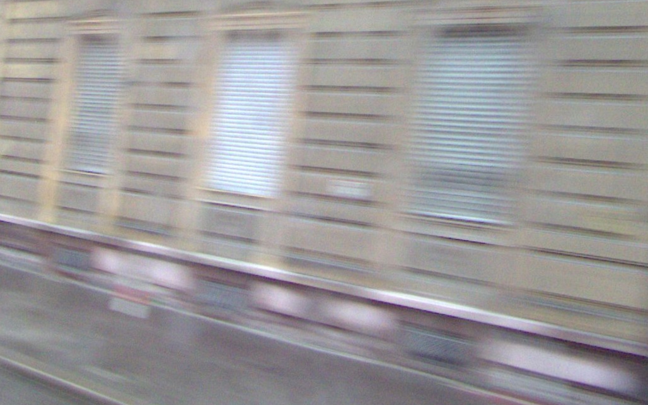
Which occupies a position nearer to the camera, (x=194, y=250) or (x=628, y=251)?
(x=628, y=251)

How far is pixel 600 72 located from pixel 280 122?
338 centimetres

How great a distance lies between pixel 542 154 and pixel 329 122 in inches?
86.7

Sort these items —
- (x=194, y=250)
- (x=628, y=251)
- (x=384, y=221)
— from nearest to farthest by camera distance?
1. (x=628, y=251)
2. (x=384, y=221)
3. (x=194, y=250)

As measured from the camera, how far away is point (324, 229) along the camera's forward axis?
689 cm

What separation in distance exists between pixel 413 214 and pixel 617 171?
1.93 m

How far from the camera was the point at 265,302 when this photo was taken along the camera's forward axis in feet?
23.3

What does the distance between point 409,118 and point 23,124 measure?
596 cm

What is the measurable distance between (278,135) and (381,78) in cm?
145

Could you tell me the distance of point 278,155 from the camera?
23.9 ft

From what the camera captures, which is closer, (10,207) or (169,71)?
(169,71)

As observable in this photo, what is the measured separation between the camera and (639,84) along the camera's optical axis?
5761 millimetres

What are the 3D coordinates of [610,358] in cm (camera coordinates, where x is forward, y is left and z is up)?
(573, -246, -130)

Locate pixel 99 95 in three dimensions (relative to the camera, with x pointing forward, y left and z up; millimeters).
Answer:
(8694, 3247, 1491)

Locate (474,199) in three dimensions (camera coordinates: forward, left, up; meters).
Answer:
(6.47, -1.49, 0.04)

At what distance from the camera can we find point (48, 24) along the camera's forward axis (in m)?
8.92

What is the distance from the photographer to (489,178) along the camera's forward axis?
641 cm

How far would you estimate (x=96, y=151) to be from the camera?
341 inches

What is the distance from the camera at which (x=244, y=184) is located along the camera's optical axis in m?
7.60

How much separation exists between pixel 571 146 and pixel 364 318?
8.41ft

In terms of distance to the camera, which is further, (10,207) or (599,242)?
(10,207)

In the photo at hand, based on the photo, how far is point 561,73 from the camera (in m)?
5.99

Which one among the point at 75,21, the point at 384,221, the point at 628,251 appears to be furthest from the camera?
the point at 75,21
